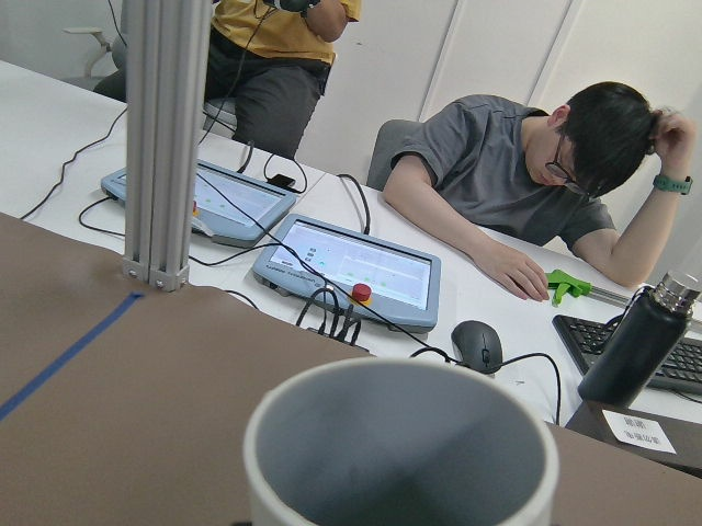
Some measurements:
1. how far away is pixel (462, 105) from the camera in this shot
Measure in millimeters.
1148 millimeters
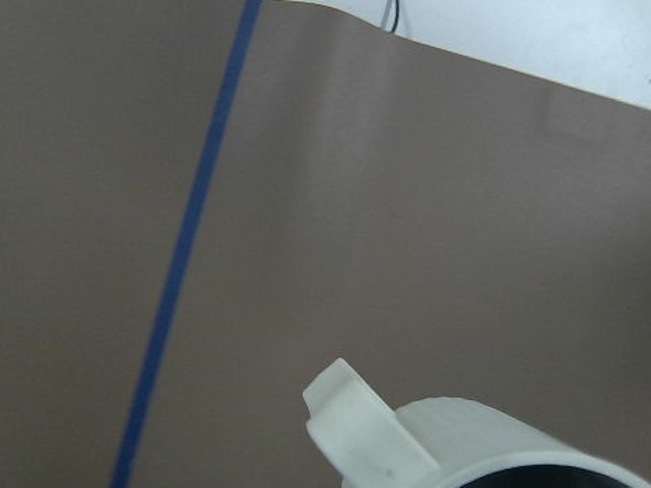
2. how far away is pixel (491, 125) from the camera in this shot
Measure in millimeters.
415 millimeters
